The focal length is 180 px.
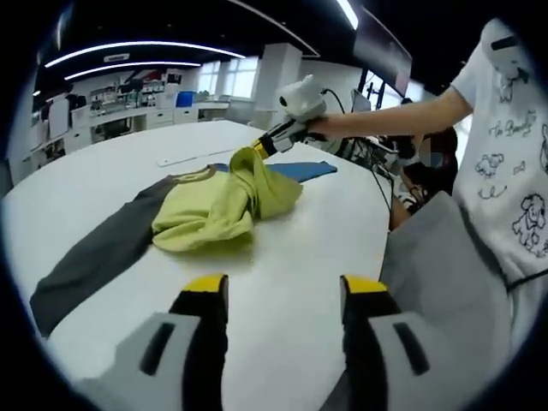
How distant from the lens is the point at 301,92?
26.9 cm

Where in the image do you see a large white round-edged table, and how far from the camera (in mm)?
(282, 282), 222 mm

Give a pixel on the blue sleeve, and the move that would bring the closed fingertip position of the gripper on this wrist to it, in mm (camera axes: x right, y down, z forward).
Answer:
(295, 169), offset (47, -150, 444)

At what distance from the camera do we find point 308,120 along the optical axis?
0.308 m

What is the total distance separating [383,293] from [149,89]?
6542 millimetres

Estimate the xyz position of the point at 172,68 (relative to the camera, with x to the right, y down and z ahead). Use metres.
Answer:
(-3.772, -4.569, 4.080)

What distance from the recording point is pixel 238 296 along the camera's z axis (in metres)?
0.191

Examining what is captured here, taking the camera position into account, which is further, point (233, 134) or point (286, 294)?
point (233, 134)

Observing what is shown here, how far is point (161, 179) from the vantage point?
1.228 feet

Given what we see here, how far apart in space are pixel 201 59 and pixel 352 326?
7.502 metres

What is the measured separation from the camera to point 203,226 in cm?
26.0

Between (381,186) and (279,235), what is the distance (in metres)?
0.552

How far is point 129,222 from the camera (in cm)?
23.2

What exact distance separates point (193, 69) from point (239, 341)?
24.551 ft

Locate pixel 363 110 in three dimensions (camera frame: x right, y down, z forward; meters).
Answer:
(0.494, -0.553, 0.913)

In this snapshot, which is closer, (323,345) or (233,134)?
(323,345)

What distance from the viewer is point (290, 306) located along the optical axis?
194 mm

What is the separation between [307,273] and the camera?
0.802ft

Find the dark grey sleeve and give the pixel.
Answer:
(94,261)

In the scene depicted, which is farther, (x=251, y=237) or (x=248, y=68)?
(x=248, y=68)
